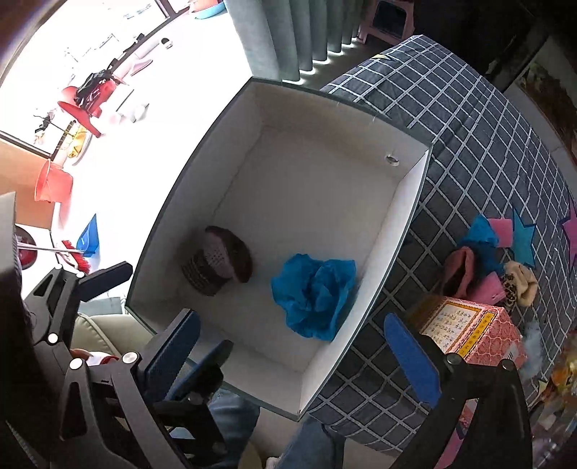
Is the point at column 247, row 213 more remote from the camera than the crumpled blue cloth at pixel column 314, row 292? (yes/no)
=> Yes.
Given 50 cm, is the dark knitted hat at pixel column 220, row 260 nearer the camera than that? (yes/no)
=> Yes.
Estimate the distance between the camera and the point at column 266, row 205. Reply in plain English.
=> Roughly 26.8 cm from the viewpoint.
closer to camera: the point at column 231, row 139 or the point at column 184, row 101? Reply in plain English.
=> That would be the point at column 231, row 139.
